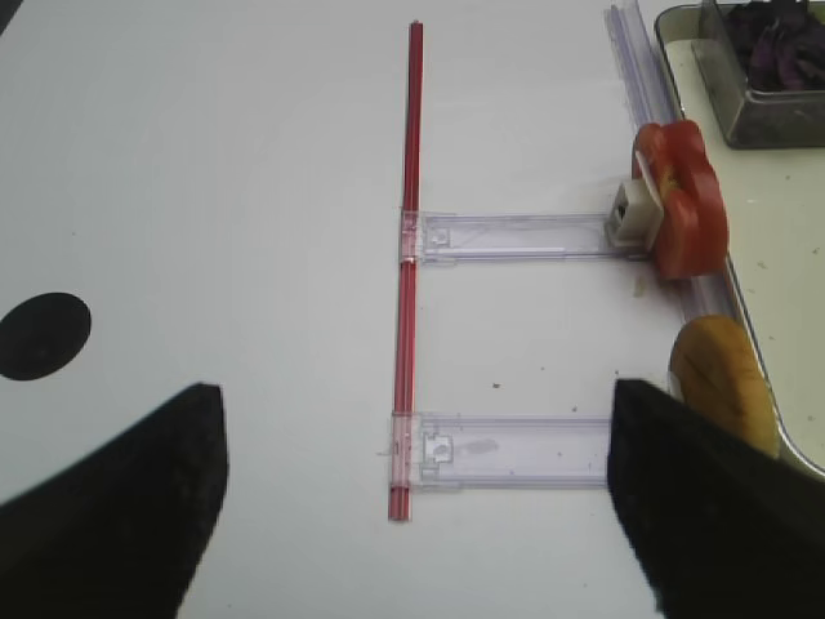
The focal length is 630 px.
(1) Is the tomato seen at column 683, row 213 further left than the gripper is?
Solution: no
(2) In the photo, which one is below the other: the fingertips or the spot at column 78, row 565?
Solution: The spot at column 78, row 565 appears below the fingertips in the photo.
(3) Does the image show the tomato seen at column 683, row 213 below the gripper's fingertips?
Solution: No.
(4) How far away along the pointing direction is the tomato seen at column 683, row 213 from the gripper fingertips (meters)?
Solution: Around 0.205 m forward.
